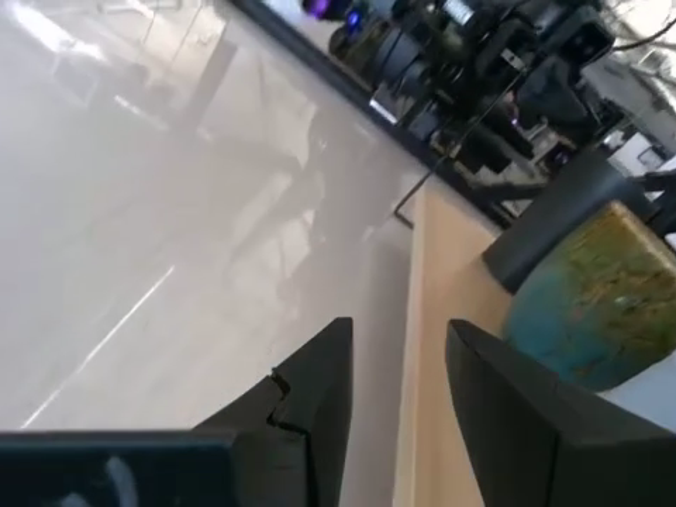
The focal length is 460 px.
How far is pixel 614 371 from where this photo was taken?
9.85 inches

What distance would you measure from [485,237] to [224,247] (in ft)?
0.947

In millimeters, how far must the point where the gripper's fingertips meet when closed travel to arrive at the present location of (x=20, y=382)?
141

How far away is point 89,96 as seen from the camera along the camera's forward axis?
0.980 feet

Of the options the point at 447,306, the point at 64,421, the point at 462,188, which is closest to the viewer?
the point at 64,421

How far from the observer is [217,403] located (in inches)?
8.11

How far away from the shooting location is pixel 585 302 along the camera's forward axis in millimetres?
256

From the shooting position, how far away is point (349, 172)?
491mm

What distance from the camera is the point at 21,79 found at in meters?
0.271

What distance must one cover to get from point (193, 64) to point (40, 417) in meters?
0.356

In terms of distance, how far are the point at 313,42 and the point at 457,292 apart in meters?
0.490

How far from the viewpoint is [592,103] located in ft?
1.647

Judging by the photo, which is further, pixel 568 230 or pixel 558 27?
pixel 558 27

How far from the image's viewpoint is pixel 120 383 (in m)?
0.186

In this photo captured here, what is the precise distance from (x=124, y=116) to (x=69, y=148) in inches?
2.42

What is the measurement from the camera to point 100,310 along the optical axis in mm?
202

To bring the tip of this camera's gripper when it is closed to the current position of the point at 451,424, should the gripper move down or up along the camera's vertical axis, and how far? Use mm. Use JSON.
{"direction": "down", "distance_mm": 64}

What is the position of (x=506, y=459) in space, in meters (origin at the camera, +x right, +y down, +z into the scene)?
(0.027, 0.033, 0.072)

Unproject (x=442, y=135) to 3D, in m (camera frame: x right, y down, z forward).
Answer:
(0.159, -0.177, 0.681)

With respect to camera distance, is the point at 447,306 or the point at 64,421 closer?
the point at 64,421

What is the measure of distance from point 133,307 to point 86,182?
0.082m

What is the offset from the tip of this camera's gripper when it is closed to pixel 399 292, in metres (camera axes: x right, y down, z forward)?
(0.036, 0.012, 0.272)

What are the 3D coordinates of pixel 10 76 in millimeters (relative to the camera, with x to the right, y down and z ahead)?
(-186, -100, 267)

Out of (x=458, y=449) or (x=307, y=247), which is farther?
(x=307, y=247)

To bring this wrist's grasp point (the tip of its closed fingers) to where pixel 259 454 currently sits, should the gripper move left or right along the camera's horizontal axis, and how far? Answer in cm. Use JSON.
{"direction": "left", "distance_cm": 2.2}

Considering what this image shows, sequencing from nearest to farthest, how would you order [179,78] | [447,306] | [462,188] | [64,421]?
[64,421] < [447,306] < [179,78] < [462,188]

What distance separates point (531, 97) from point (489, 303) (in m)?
0.267
